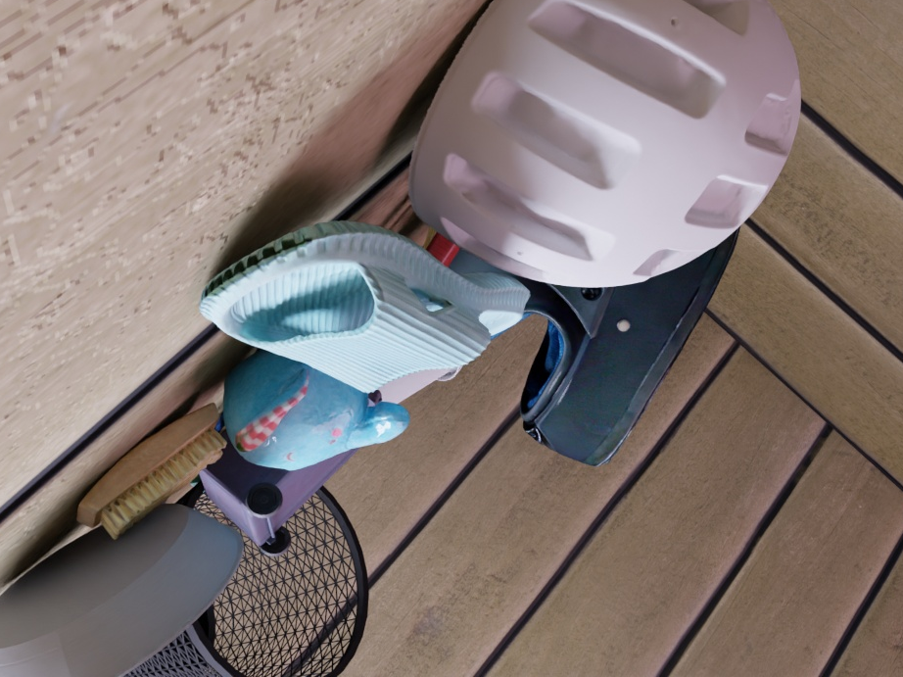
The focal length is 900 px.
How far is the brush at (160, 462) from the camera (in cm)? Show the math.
Edge pixels: (77, 520), (219, 417)
True size across the view ≈ 12.3 cm
Apparent size = sqrt((219 - 77)^2 + (520 - 417)^2) = 175 px
Distance from the camera = focal length * true size / apparent size = 900 * 12.3 / 175 = 63.3 cm
